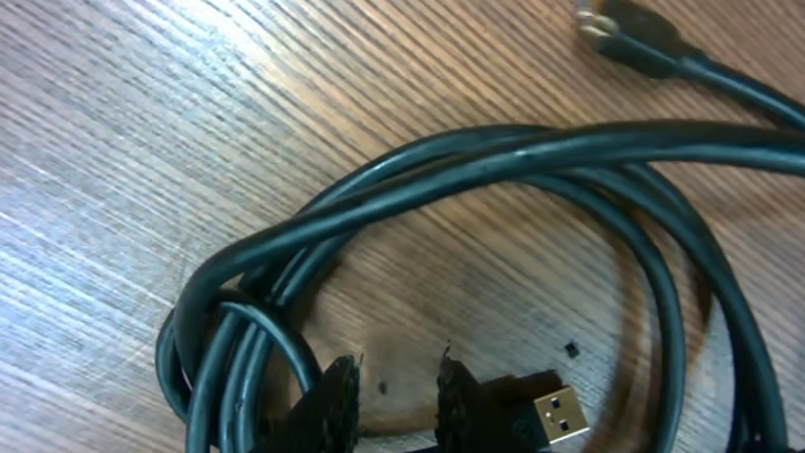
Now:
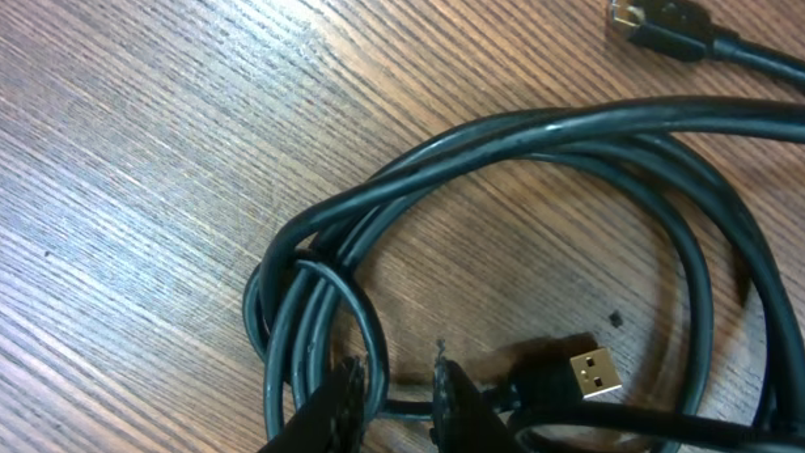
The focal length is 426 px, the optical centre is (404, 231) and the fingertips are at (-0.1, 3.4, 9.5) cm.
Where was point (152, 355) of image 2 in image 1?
[33, 425]
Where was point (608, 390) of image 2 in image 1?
[575, 434]
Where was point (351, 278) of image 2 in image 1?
[285, 321]
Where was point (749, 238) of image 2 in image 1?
[711, 266]
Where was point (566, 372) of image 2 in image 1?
[530, 416]
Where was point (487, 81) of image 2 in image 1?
[423, 94]
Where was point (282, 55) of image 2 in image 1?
[184, 64]
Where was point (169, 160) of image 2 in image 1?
[47, 188]
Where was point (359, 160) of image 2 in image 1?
[281, 184]
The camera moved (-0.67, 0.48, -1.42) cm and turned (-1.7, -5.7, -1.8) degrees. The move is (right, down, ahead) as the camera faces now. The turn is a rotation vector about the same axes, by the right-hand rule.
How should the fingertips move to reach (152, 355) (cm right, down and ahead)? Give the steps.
Match in image 1: (33, 425)
Lens distortion: small
With the camera's turn undone = (33, 425) rotated by (1.7, 5.7, 1.8) degrees = (101, 386)
Shift in x = 101 - 152 = -51 px
Pixels from centre = 101 - 404 = -303 px
Depth = (focal length * move right - pixels from centre * move ahead) / shift = (426 * (-0.67) - (-303) * (-1.42)) / (-51) = (-285.42 - 430.26) / (-51) = -715.68 / (-51) = 14.0 cm
Right of the camera = (x - centre x) * depth / focal length = (152 - 404) * 14.0 / 426 = -8.3 cm
Down from the camera = (y - centre y) * depth / focal length = (355 - 231) * 14.0 / 426 = 4.1 cm
From the fingertips = (right, down, depth) - fingertips = (-8.3, 4.1, 14.0) - (-0.1, 3.4, 9.5) = (-8.2, 0.7, 4.5) cm
If I closed now, would that point be between the fingertips? no
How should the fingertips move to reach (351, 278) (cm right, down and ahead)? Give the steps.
Match in image 1: (285, 321)
Lens distortion: small
With the camera's turn undone = (285, 321) rotated by (1.7, 5.7, 1.8) degrees = (328, 303)
Shift in y = 303 - 278 = 25 px
Pixels from centre = 303 - 231 = 72 px
Depth = (focal length * move down - pixels from centre * move ahead) / shift = (426 * 0.48 - 72 * (-1.42)) / 25 = (204.48 - (-102.24)) / 25 = 306.72 / 25 = 12.3 cm
Right of the camera = (x - centre x) * depth / focal length = (351 - 404) * 12.3 / 426 = -1.5 cm
Down from the camera = (y - centre y) * depth / focal length = (278 - 231) * 12.3 / 426 = 1.4 cm
From the fingertips = (right, down, depth) - fingertips = (-1.5, 1.4, 12.3) - (-0.1, 3.4, 9.5) = (-1.4, -2.0, 2.8) cm
If I closed now, would that point be between the fingertips? no
